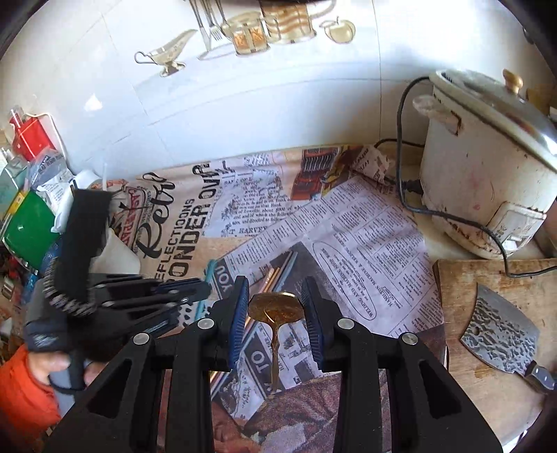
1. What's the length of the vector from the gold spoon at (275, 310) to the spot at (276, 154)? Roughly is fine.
0.32 metres
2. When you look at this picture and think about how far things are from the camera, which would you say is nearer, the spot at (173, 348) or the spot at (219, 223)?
the spot at (173, 348)
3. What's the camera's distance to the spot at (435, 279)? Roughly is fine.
0.21 metres
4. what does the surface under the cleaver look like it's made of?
It looks like wood.
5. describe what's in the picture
A black two-fingered gripper reaches over a newspaper-covered counter with a ladle and some sticks on it, with a big lidded metal pot and a cleaver on the right and a person in orange holding a black device on the left.
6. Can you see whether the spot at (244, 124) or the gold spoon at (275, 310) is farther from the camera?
the spot at (244, 124)
